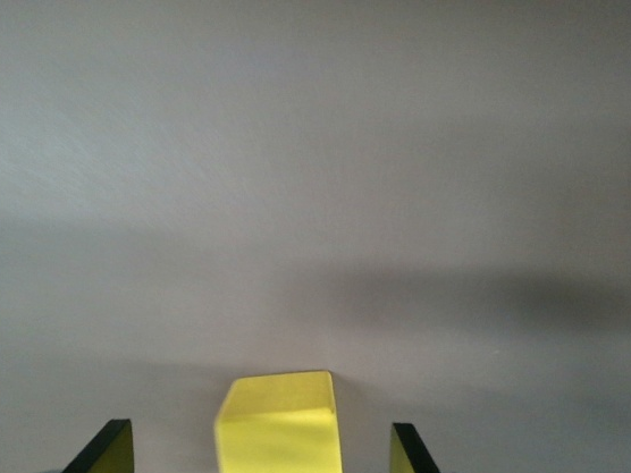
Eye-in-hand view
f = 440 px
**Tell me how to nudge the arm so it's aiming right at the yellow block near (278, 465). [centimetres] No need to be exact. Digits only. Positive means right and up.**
(0, -2)

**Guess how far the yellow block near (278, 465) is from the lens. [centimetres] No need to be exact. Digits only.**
18

